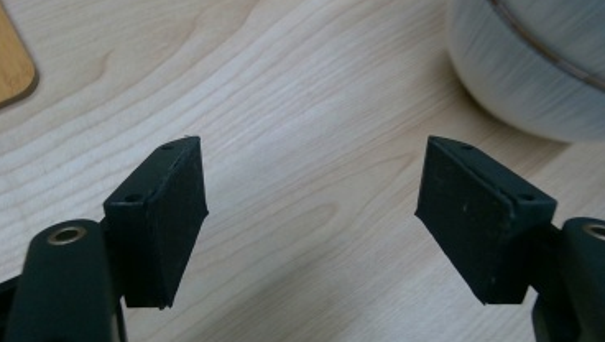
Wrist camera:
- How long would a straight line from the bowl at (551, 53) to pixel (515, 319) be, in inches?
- Just about 4.2 in.
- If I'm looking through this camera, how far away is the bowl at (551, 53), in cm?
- That's 12.5 cm.
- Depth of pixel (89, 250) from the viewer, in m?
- Its depth is about 0.066 m.
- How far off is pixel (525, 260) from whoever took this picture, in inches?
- Estimated at 3.1 in.
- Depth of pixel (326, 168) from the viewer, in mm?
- It's roughly 170 mm from the lens.
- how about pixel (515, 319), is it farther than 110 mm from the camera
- Yes.
